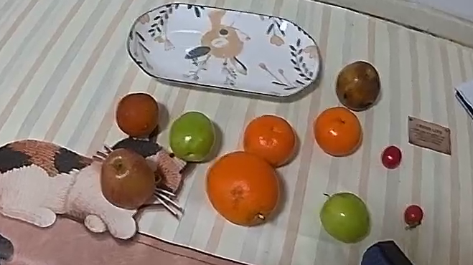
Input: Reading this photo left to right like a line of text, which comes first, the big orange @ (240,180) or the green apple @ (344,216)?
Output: The big orange
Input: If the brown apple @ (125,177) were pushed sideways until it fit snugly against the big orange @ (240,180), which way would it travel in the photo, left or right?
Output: Right
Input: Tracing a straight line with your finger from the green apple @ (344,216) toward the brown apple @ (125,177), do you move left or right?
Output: Left
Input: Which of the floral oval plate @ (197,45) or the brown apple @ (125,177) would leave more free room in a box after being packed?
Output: The brown apple
